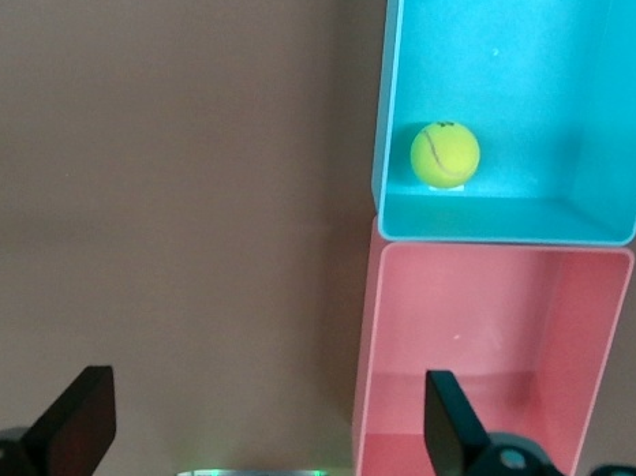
- Quick one: lateral offset from the jaws to the yellow-green tennis ball? Report lengths in centimeters.
- Right by 13.9 cm.
- how far is the yellow-green tennis ball in front of gripper along the direction its pointing
Report lengths in centimeters.
- About 33.3 cm.
- Vertically, in the tool's frame, how far is it from the tool tip's line to the yellow-green tennis ball? Report lengths in centimeters.
- Up by 5.2 cm.
